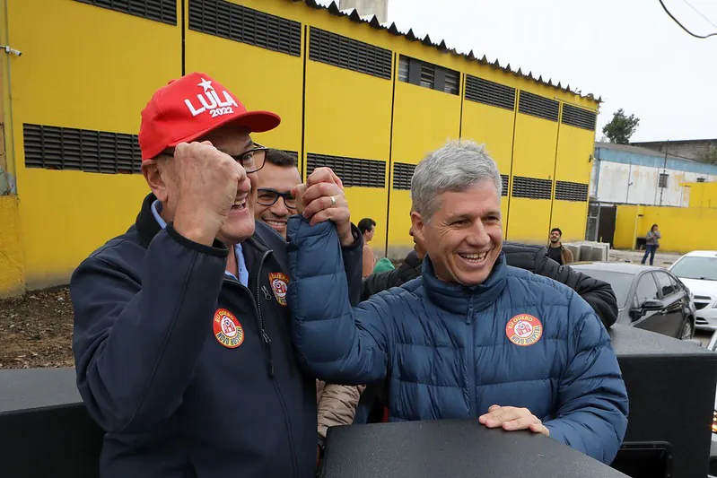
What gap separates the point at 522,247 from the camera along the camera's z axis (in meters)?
3.14

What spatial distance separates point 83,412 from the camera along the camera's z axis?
146cm

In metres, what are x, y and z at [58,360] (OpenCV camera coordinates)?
(-3.14, 1.28, 5.16)

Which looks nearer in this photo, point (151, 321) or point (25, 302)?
point (151, 321)

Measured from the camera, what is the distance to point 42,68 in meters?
7.00

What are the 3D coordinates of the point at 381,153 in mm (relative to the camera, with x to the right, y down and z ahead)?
(573, -2093, 12109)

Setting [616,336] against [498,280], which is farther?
[616,336]

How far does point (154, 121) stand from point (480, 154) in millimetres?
911

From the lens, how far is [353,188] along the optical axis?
11.6m

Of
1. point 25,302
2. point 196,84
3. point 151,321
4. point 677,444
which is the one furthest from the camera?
point 25,302

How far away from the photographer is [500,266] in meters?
1.50

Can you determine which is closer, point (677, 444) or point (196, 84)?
point (196, 84)

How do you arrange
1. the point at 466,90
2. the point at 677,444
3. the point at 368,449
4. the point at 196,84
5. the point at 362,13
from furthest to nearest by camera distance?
the point at 466,90 → the point at 362,13 → the point at 677,444 → the point at 196,84 → the point at 368,449

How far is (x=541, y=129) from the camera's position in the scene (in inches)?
653

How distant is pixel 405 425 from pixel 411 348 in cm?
33

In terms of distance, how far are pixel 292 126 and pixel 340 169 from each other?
1.62 metres

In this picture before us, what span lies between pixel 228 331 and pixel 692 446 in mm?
2006

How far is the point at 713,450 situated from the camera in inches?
114

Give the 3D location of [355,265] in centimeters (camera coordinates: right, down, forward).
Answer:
(-1, 8, 150)

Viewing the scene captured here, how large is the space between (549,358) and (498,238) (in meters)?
0.38

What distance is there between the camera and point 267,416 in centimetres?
120

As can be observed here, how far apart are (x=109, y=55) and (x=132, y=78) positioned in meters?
0.45

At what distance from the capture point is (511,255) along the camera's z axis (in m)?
3.06
